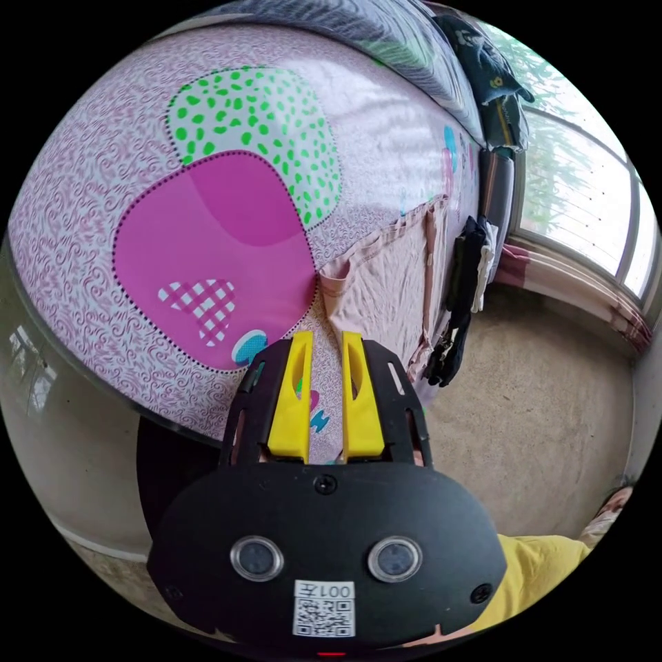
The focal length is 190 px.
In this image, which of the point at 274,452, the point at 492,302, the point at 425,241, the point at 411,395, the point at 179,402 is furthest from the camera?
the point at 492,302

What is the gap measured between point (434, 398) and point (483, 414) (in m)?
0.351

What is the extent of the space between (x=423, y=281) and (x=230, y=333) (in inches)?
15.51

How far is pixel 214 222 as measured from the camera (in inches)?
3.37

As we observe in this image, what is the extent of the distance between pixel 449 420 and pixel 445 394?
0.177 meters

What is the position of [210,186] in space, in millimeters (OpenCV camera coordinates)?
(-67, -82, 74)

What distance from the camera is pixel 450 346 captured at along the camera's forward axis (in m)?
0.855

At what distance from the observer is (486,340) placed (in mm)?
1211

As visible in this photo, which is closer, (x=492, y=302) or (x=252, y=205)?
(x=252, y=205)

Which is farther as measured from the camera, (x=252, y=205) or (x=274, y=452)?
(x=252, y=205)

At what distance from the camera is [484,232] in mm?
468

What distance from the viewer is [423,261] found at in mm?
346

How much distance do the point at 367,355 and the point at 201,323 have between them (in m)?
0.102

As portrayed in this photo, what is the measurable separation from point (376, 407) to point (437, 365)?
3.311ft

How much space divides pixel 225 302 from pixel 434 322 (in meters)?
0.665

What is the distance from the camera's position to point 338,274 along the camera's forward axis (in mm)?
177

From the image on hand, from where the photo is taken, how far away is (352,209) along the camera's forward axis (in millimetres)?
160

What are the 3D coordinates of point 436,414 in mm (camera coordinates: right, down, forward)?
(670, 499, 1089)

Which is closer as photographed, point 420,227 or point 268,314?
point 268,314

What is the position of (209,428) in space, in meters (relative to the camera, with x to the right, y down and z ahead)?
(-0.102, 0.076, 0.131)

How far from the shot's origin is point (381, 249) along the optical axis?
0.213 m

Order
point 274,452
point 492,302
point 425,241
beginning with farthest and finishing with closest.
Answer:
point 492,302
point 425,241
point 274,452

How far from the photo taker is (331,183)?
130 mm
